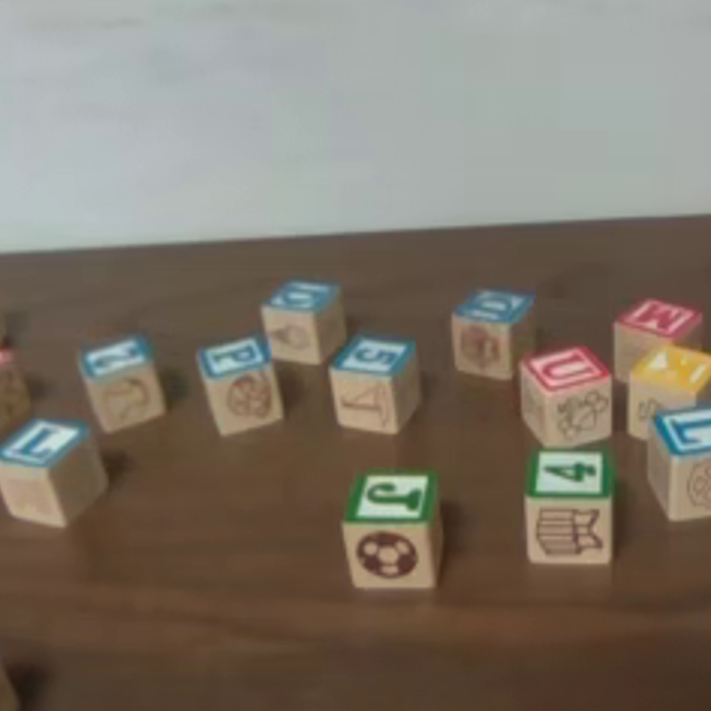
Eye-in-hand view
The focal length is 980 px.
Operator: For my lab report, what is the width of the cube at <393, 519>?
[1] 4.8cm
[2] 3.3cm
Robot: 2
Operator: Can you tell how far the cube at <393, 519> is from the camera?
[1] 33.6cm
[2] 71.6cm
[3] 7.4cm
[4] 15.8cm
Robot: 1
